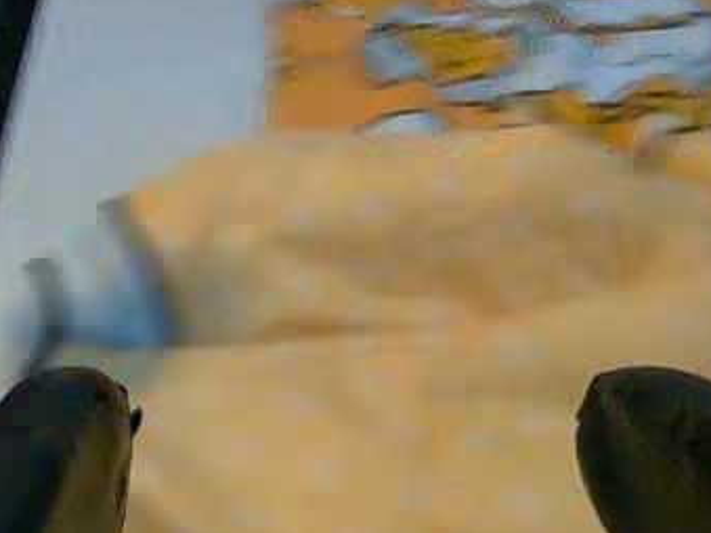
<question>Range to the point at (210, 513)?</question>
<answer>It's 228 mm away.</answer>
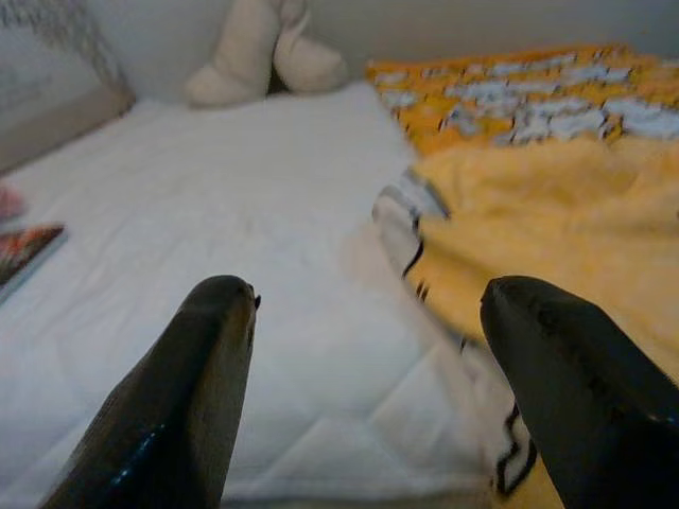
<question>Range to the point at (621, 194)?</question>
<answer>It's 400 mm away.</answer>
